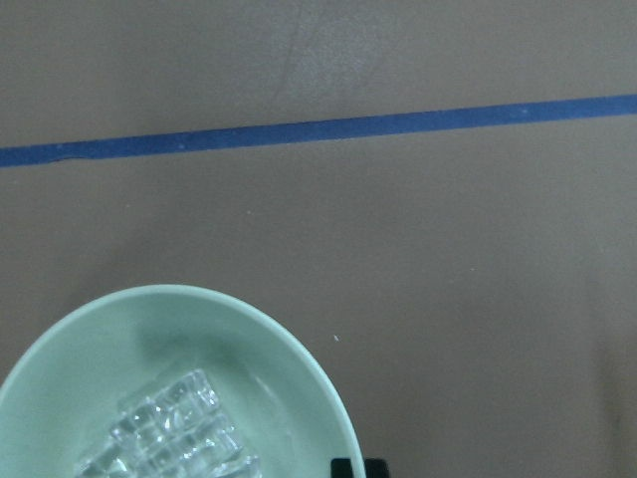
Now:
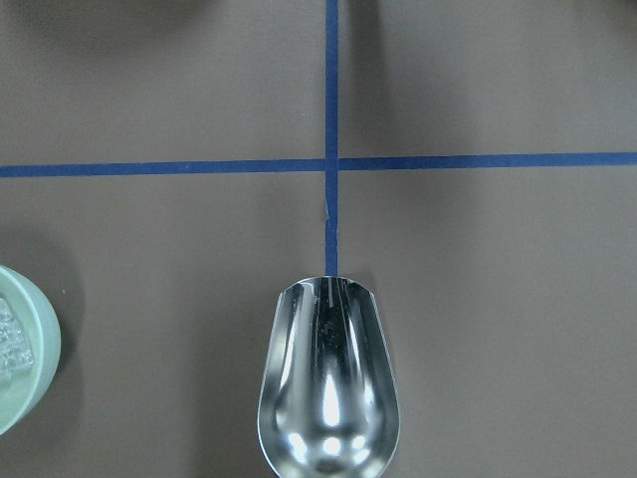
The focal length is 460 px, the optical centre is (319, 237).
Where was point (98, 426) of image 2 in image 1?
out of view
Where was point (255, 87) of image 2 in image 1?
out of view
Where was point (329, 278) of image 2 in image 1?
out of view
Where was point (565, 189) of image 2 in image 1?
out of view
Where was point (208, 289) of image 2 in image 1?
[595, 310]
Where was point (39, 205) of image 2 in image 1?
[276, 192]
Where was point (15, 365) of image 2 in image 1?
out of view
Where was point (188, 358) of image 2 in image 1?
[580, 431]
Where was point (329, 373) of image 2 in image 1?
out of view
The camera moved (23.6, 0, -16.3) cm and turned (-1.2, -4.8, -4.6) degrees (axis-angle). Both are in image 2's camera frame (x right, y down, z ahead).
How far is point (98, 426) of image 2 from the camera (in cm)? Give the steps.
Match in image 1: out of view, so can't triangulate
Depth by eye ≈ 36.8 cm
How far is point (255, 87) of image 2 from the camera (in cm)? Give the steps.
Match in image 1: out of view, so can't triangulate
Depth by eye ≈ 38.0 cm
